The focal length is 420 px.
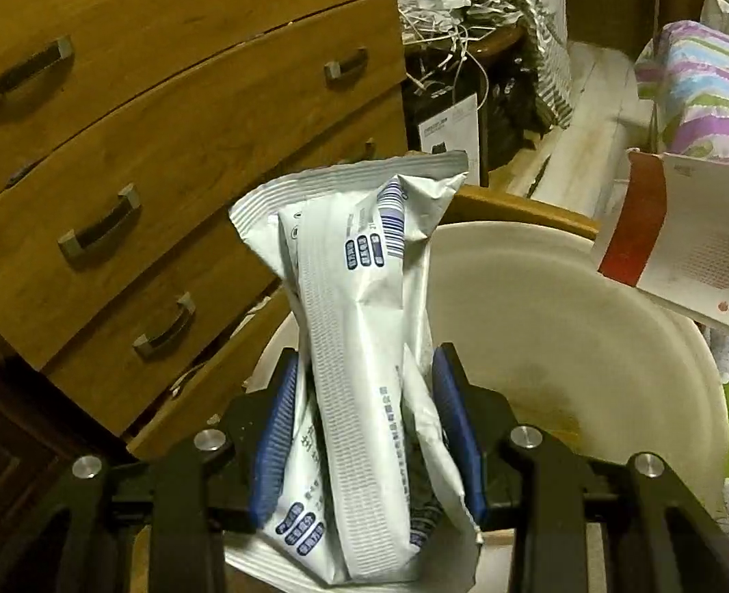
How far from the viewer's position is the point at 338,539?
83mm

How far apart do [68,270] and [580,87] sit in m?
1.973

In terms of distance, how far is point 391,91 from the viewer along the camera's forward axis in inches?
28.71

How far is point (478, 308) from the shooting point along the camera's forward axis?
289 mm

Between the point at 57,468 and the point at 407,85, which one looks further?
the point at 407,85

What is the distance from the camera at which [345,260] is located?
10.5 cm

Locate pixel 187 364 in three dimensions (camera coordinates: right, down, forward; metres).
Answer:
(-0.257, 0.103, 0.571)

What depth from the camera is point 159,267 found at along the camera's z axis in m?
0.477

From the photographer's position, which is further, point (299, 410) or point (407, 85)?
point (407, 85)

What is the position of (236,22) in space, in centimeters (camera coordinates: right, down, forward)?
(-15.9, -32.9, 41.5)

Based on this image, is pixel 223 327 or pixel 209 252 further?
pixel 223 327

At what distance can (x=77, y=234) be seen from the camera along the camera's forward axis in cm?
35.5

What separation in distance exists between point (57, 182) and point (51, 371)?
0.218 m

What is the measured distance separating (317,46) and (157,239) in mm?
356

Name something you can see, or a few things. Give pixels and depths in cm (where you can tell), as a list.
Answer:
- red band (636, 219)
- round white plastic bucket (606, 327): 23.6 cm

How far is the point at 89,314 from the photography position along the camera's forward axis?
0.404 meters

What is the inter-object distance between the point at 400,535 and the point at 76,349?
1.573 feet

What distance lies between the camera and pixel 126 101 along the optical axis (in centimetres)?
35.6
